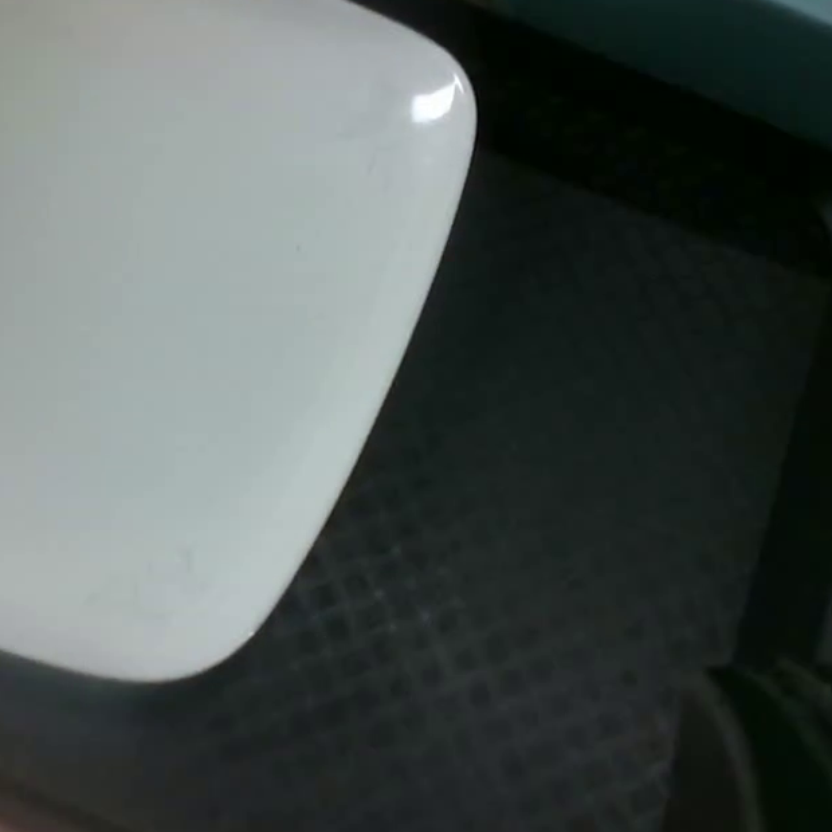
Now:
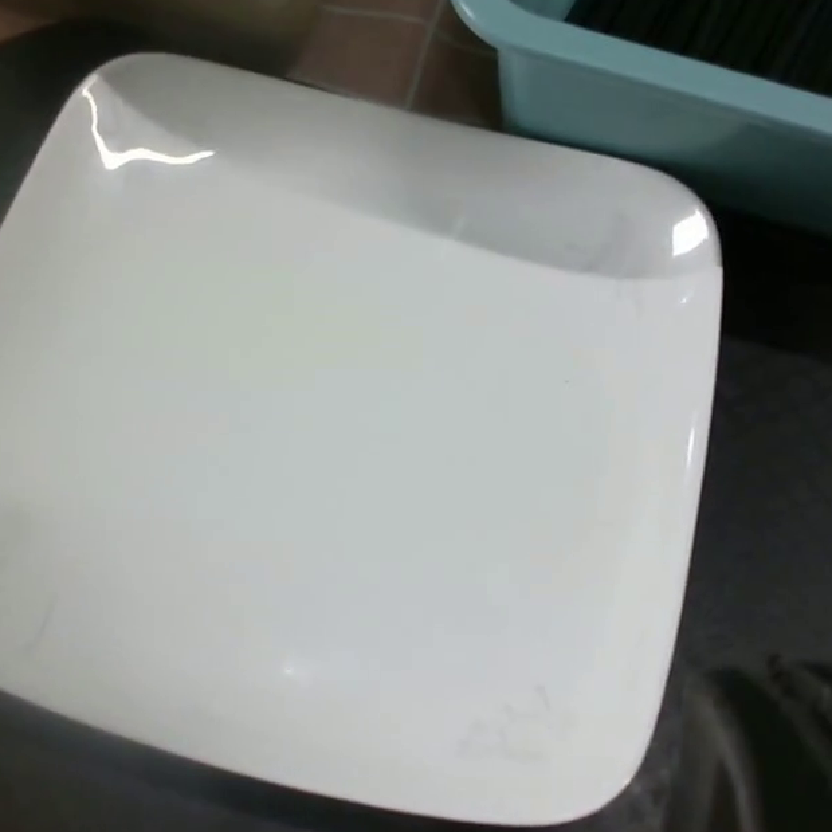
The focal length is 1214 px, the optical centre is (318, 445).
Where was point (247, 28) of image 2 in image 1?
out of view
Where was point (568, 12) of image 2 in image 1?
out of view
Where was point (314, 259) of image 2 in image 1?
[272, 103]
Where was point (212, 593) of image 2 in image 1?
[135, 441]
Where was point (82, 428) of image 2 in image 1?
[11, 257]
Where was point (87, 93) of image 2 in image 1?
out of view
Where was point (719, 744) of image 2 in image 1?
on the gripper
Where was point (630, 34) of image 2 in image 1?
out of view
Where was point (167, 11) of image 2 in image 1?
out of view
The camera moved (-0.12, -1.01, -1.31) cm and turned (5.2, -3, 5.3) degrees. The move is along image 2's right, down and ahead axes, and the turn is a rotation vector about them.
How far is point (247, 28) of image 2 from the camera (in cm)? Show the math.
In image 1: out of view, so can't triangulate
Estimated depth: about 43.3 cm
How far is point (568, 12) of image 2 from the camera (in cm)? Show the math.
In image 1: out of view, so can't triangulate
Estimated depth: about 48.8 cm
